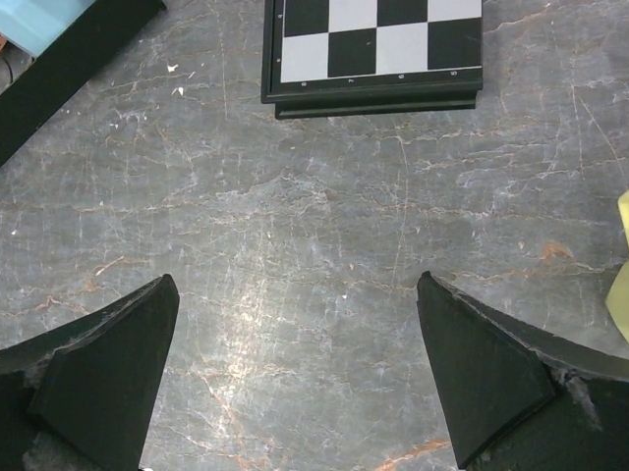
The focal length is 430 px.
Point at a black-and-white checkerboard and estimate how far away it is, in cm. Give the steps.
Position in the image: (350, 38)
Edges: (281, 43), (481, 43)
Span in pixels = 481 − 281 = 200 px
Physical span ≈ 14.2 cm
Depth = focal length × physical span / span in pixels = 430 × 14.2 / 200 = 30.5 cm
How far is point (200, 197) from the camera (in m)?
0.371
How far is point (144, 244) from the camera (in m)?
0.381
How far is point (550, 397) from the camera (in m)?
0.071
